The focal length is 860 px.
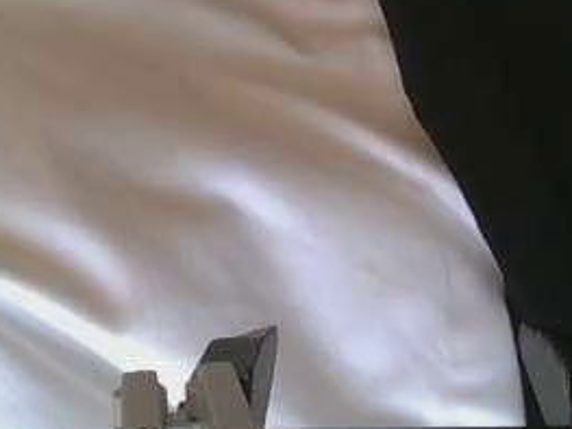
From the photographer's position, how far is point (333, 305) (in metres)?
0.287

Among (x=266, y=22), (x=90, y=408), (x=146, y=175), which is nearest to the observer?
(x=90, y=408)

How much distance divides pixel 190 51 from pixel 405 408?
0.520 feet

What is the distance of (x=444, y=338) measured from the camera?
11.44 inches

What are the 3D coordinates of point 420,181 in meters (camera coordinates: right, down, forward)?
(0.049, -0.012, 0.310)

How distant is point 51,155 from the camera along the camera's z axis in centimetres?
29.4

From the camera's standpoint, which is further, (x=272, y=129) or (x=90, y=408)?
(x=272, y=129)

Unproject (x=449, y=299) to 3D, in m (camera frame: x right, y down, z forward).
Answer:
(0.056, 0.029, 0.293)

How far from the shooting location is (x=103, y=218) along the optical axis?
0.283 meters

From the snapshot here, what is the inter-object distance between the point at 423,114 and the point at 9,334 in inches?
6.45

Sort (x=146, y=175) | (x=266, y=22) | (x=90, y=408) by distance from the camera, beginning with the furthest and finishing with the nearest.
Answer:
(x=266, y=22) > (x=146, y=175) > (x=90, y=408)

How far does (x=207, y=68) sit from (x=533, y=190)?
0.434 feet

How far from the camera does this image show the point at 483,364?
0.291 metres

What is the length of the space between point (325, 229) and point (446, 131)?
0.062 metres

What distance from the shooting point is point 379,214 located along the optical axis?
302 millimetres

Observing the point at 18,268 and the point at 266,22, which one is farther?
the point at 266,22

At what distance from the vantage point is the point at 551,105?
31.7 centimetres

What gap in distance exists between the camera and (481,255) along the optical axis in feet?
0.974

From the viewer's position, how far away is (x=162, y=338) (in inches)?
10.55

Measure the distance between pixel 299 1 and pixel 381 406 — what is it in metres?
0.175

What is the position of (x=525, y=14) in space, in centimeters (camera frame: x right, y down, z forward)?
(9.7, -8.2, 33.9)

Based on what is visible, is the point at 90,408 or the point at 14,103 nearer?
the point at 90,408

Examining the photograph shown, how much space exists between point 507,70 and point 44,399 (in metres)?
0.203
